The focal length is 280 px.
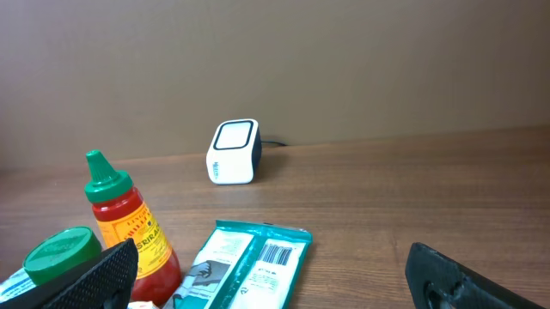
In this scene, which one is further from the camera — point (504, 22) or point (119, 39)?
point (119, 39)

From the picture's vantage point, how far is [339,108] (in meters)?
0.584

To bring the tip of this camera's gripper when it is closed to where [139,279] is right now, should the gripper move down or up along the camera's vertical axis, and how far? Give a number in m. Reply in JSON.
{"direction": "down", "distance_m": 0.094}

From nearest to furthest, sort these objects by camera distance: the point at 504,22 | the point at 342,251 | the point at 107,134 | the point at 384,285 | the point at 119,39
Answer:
the point at 384,285, the point at 342,251, the point at 504,22, the point at 119,39, the point at 107,134

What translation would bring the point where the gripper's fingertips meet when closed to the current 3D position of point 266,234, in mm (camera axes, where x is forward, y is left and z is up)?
(265, 7, -70)

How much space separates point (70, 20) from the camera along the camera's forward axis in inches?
23.47

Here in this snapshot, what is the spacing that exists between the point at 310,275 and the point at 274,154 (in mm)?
330

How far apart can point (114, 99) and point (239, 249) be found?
532 mm

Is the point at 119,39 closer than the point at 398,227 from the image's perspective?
No

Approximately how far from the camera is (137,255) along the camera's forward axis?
95 mm

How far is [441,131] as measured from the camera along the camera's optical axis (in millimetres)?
569

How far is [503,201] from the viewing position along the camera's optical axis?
0.365 meters

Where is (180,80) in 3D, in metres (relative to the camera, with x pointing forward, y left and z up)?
(0.616, 0.202, 0.163)

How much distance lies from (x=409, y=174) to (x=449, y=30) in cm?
26.8

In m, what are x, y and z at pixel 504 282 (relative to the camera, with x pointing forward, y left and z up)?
(0.266, -0.224, -0.124)

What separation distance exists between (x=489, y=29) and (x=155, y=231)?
0.606 meters

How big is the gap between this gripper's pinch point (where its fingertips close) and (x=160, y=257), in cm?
24.2

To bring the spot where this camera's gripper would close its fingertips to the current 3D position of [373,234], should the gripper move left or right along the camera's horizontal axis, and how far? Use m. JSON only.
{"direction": "right", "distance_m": 0.128}

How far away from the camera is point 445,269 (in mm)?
74

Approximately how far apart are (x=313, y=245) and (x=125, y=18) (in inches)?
22.76

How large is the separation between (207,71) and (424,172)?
1.518 feet

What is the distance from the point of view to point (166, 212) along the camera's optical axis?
1.565 feet

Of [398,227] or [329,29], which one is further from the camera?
[329,29]

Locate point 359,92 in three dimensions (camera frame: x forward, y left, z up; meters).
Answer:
(0.562, -0.176, 0.124)

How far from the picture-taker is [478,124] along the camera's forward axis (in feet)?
1.805

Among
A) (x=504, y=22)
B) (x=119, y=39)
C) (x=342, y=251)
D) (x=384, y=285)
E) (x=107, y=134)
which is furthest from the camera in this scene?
(x=107, y=134)

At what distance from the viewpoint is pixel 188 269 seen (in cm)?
35.1
